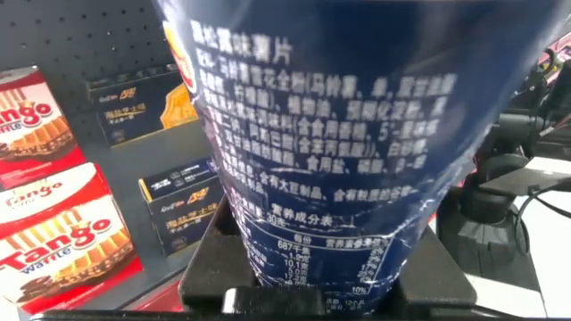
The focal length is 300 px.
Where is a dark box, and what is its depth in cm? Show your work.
Location: (139, 99)
Opposite edges: (132, 72), (151, 132)
Size in pixels = sqrt((151 - 132)^2 + (132 - 72)^2) = 63 px
True size ≈ 8.8 cm
Distance = focal length * true size / size in pixels = 300 * 8.8 / 63 = 41.9 cm
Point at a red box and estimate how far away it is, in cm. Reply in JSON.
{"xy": [68, 257], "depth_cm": 23.4}
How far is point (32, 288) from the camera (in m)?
0.225
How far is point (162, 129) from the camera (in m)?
0.448
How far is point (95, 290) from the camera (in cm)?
27.3
